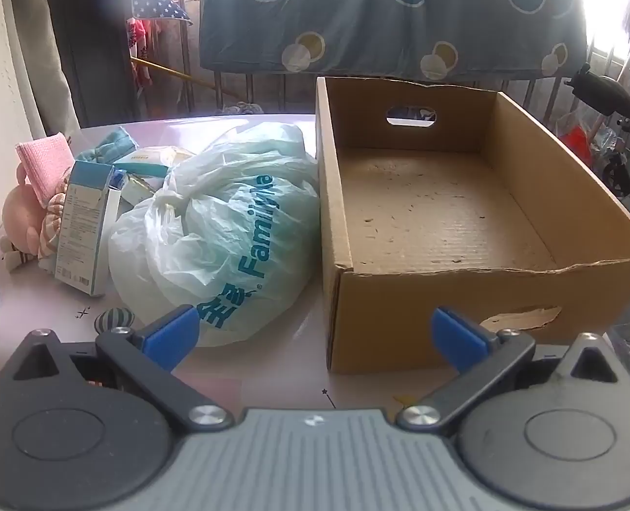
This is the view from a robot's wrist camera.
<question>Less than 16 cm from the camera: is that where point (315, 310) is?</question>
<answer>No.</answer>
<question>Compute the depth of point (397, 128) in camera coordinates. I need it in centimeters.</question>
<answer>55.8 cm.</answer>
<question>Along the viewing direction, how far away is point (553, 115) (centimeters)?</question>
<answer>145.8 cm.</answer>
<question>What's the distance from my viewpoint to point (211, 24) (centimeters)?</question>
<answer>126.4 cm.</answer>
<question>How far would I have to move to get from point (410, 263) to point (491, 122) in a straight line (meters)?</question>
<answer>0.320 m.</answer>
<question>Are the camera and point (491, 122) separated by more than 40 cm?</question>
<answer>Yes.</answer>
